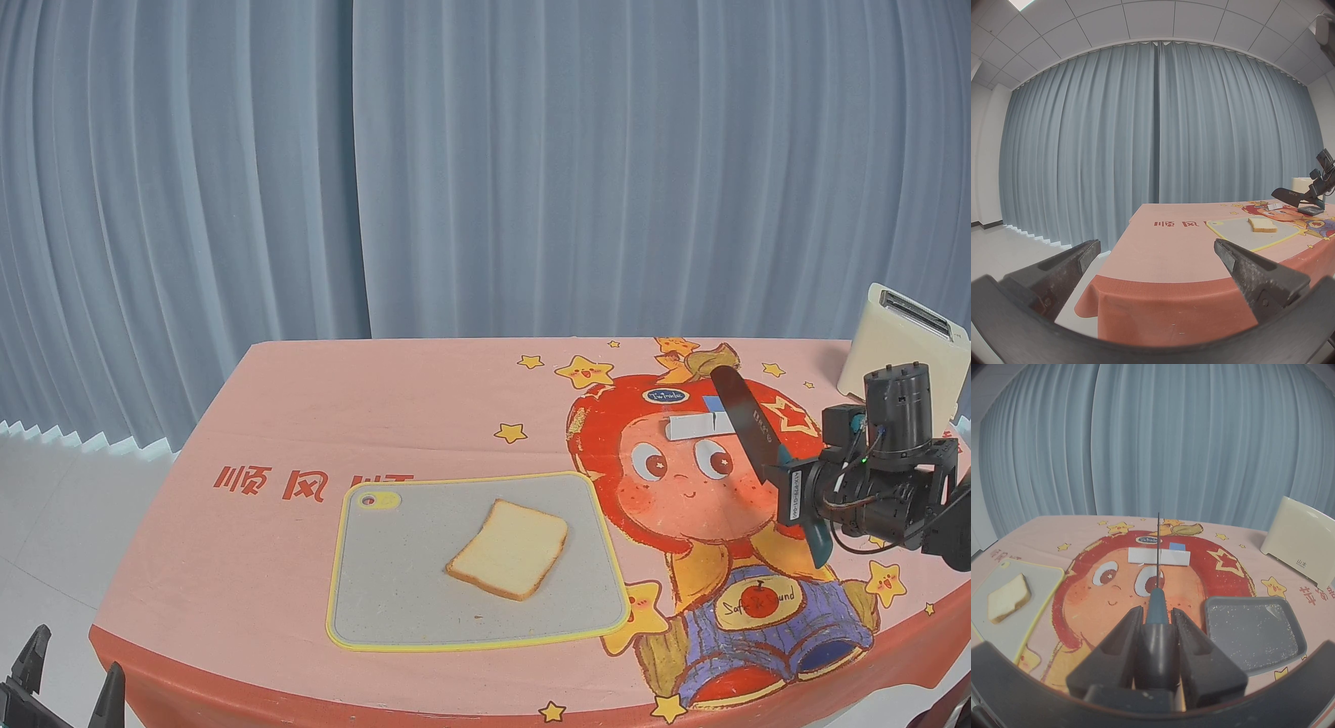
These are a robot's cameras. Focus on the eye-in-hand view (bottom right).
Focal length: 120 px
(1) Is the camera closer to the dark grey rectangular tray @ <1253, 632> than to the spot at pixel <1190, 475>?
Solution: yes
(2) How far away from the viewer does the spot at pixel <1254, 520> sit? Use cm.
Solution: about 83.7cm
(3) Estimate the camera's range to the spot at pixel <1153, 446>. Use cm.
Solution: about 66.8cm
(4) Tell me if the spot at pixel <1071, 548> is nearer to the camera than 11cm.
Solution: no
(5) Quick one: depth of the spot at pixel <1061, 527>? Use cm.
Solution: about 37.2cm
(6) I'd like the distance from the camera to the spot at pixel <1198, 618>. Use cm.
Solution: about 14.1cm
